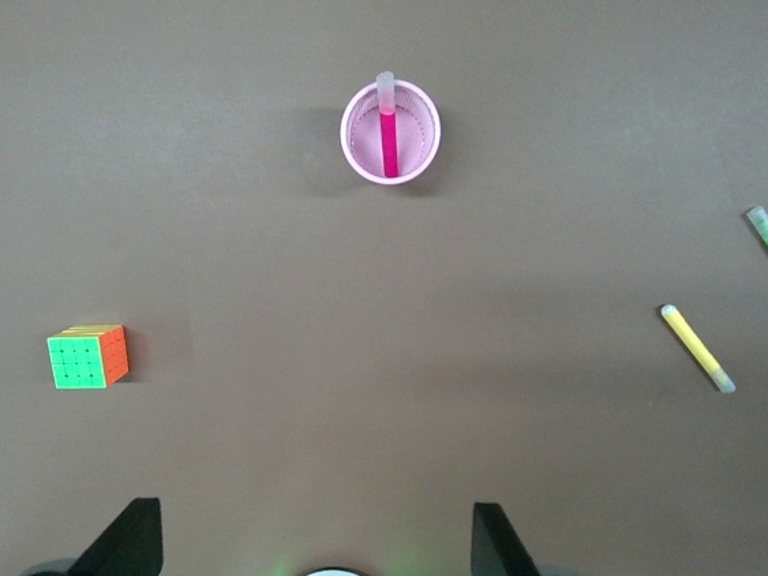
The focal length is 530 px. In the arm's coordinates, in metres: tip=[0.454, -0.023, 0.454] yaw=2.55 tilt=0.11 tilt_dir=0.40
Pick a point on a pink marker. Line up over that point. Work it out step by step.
Pink marker: at (384, 81)
Going straight down, the gripper lands at: (365, 316)
Error right in the image ≈ 0.023 m
Error up in the image ≈ 0.223 m
Image right, in the arm's axes = (cos(yaw), sin(yaw)) = (cos(2.55), sin(2.55)) = (-0.830, 0.558)
Image up, in the arm's axes = (-sin(yaw), cos(yaw)) = (-0.558, -0.830)
Move = error right × image right + error up × image up = 0.023 × (-0.830, 0.558) + 0.223 × (-0.558, -0.830) = (-0.144, -0.172) m
Target = tip + move = (0.454, -0.023) + (-0.144, -0.172) = (0.310, -0.195) m
Length of the move = √((-0.144)² + (-0.172)²) = 0.224 m
Lined up to begin with (within 0.02 m)? 0.224 ≥ 0.02, so no
